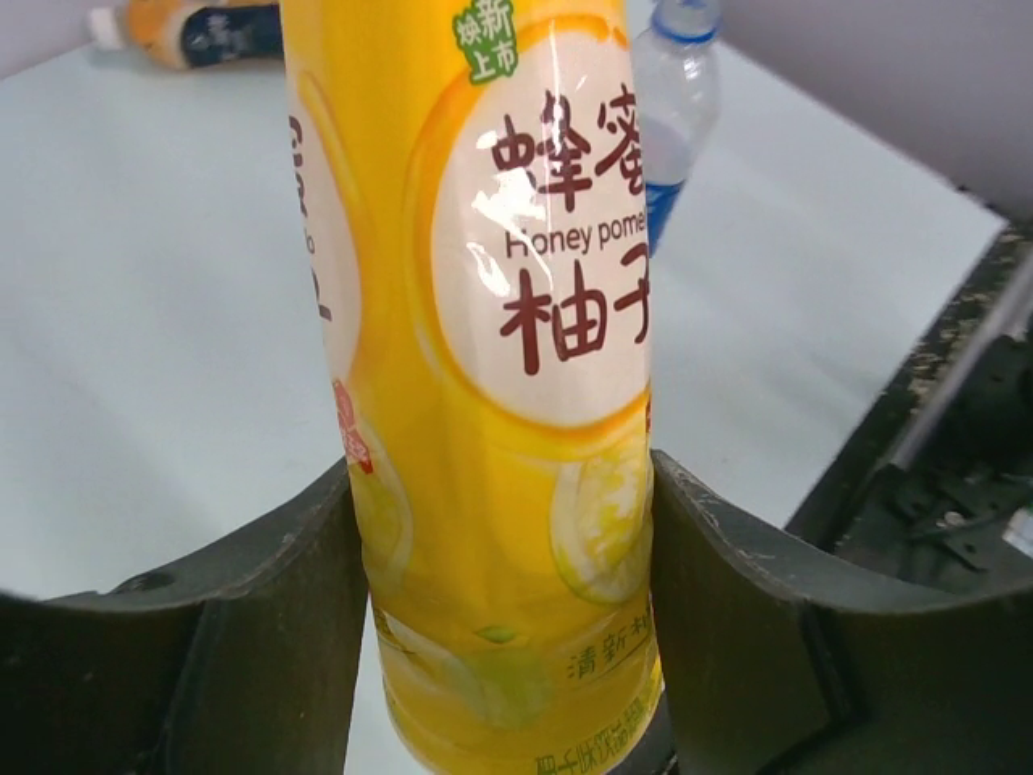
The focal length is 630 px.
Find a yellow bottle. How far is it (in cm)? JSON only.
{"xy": [464, 129], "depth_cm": 7.6}
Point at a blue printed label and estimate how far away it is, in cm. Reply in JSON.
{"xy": [662, 194], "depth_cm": 35.9}
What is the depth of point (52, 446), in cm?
39.1
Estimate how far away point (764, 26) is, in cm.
67.4
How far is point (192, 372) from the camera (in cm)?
42.3
